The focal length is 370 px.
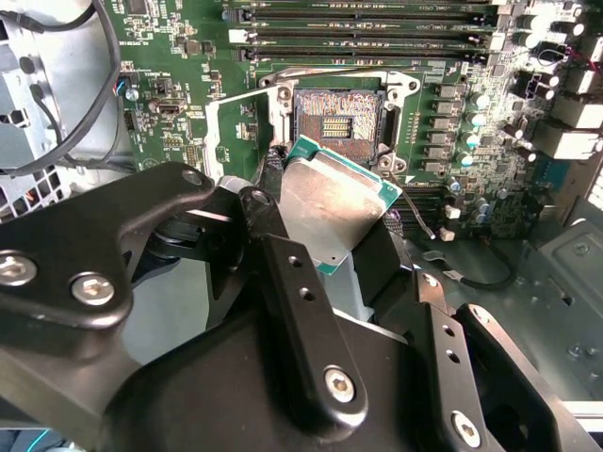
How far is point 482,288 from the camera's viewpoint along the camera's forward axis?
0.254 m

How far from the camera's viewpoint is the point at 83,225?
0.247ft

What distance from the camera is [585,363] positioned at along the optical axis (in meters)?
0.198

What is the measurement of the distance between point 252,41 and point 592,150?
220mm

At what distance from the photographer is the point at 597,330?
0.653ft

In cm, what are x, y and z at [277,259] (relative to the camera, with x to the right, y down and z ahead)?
(-0.5, 0.8, 8.7)

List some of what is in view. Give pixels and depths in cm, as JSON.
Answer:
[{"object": "green board", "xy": [169, 56], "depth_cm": 22.9}, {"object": "cpu", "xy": [334, 203], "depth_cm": 14.2}]

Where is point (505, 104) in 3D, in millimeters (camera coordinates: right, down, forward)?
(137, -79, 246)

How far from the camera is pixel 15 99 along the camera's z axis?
0.539 feet

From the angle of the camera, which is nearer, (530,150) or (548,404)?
(548,404)

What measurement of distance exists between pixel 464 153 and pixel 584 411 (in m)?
0.164

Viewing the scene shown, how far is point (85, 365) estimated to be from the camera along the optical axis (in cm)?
5.9

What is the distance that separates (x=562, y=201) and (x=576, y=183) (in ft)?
0.054

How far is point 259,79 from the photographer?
0.237 meters

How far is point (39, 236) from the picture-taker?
0.068 meters

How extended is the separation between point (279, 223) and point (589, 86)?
0.232 meters

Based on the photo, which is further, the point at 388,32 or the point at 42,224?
the point at 388,32

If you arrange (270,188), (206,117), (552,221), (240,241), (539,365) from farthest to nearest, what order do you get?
(552,221), (206,117), (539,365), (270,188), (240,241)
